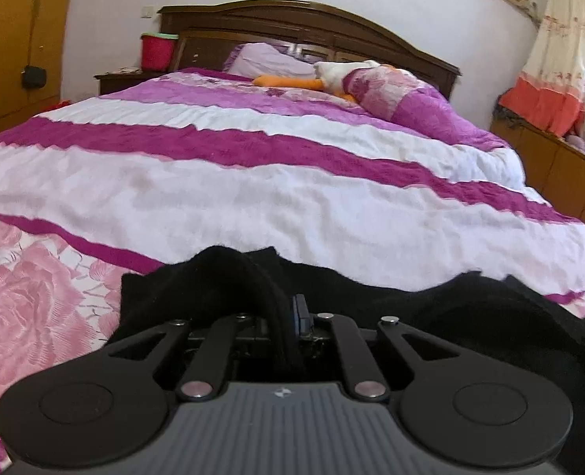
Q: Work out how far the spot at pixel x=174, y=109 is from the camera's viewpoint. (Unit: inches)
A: About 25.4 inches.
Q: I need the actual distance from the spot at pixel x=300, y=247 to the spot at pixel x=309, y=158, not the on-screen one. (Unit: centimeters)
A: About 22.9 centimeters.
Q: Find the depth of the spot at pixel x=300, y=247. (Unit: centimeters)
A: About 24.2 centimeters.
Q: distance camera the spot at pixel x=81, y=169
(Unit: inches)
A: About 11.1 inches.
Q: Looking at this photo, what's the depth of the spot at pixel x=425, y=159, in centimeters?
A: About 57.0 centimeters.
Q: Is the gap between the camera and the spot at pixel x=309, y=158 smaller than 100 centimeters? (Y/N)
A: Y.
